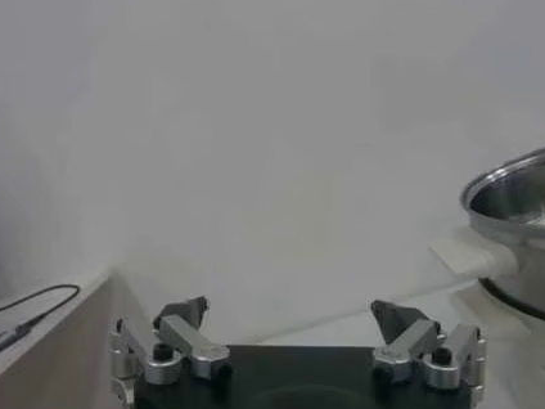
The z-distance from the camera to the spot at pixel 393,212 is 669 millimeters.
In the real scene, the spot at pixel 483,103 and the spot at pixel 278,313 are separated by 461 millimeters, point to point.
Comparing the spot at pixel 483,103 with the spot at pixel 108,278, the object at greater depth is the spot at pixel 108,278.
